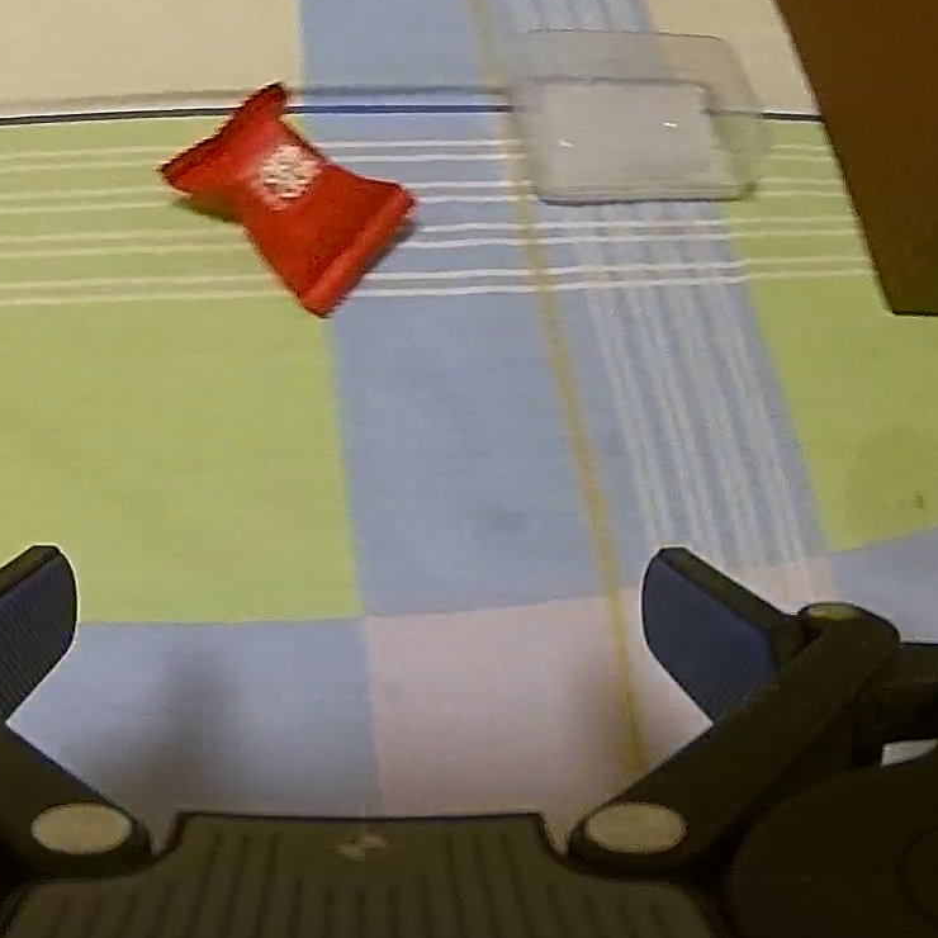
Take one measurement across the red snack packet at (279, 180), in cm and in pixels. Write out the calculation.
Real size ≈ 6.2 cm
Opposite edges: (221, 127), (371, 263)
Apparent size = √((371 − 221)² + (263 − 127)²) = 202 px
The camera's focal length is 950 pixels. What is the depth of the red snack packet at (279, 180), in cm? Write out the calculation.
Distance = focal length × real size / apparent size = 950 × 6.2 / 202 = 29.2 cm
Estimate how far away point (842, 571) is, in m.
0.260
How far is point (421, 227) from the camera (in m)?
0.304
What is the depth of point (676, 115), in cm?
33.9
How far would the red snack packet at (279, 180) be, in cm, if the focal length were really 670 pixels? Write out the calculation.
Distance = focal length × real size / apparent size = 670 × 6.2 / 202 = 20.6 cm
